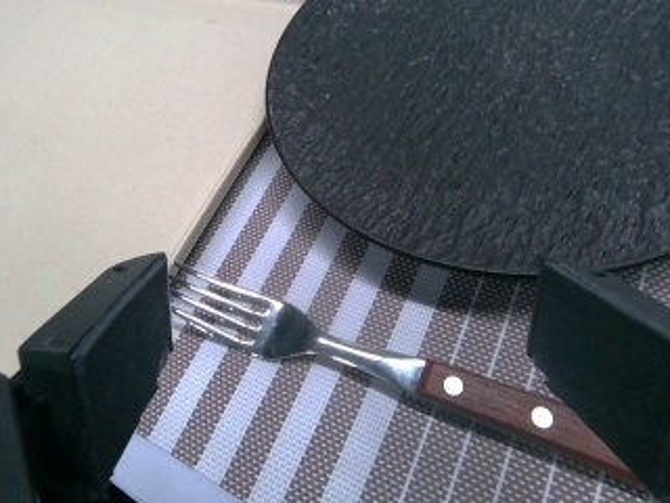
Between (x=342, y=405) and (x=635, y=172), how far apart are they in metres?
0.138

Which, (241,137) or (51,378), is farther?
(241,137)

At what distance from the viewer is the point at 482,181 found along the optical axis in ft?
0.603

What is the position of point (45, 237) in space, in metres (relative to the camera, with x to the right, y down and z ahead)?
(-0.146, -0.007, 0.219)

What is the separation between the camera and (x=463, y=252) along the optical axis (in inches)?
6.36

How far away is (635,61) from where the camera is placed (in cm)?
20.1

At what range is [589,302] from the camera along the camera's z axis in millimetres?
81

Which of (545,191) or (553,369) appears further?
(545,191)

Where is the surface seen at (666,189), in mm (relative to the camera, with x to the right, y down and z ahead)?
(116, -22, 167)

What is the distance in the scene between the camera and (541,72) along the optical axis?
210 mm

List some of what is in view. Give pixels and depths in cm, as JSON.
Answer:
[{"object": "fork", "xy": [356, 363], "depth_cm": 16.7}, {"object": "tray", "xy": [21, 166], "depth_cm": 24.3}, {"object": "striped mat", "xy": [304, 441], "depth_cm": 16.0}]

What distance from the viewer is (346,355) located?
16.9cm

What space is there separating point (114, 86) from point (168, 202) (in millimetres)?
100

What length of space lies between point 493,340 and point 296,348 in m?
0.072

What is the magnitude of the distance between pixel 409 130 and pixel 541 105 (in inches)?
2.25

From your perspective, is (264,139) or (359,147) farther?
(264,139)

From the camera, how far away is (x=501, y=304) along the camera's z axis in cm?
17.4

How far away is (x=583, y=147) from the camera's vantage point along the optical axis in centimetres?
18.6
